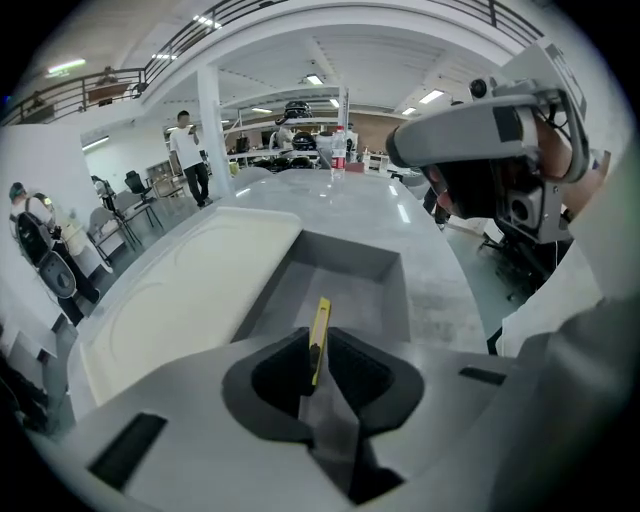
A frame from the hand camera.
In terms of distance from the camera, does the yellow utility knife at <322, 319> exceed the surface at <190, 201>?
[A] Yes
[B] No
B
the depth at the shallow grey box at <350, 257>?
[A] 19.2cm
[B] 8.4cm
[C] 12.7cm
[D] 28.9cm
A
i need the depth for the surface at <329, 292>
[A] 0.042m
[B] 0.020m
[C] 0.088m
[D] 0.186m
D
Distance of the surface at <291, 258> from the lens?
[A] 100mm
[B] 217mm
B
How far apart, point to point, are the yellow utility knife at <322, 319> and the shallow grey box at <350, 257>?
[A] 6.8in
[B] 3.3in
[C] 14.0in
B
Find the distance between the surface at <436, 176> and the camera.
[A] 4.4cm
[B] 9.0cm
B
